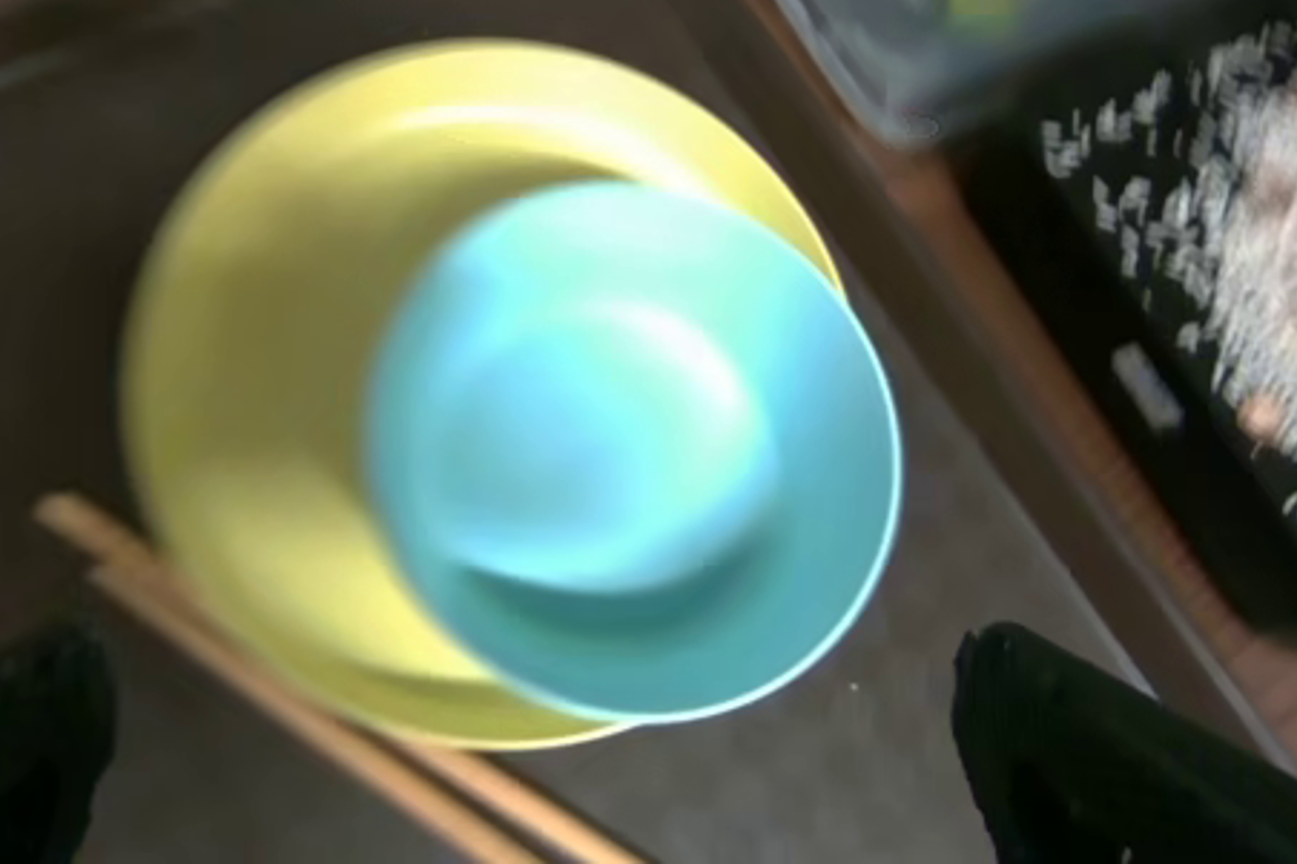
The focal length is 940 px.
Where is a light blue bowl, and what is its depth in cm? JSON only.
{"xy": [638, 446], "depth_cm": 24.9}
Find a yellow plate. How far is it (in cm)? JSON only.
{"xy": [440, 127], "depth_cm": 26.0}
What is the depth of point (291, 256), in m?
0.252
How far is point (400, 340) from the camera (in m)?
0.206
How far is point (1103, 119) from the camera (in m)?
0.302
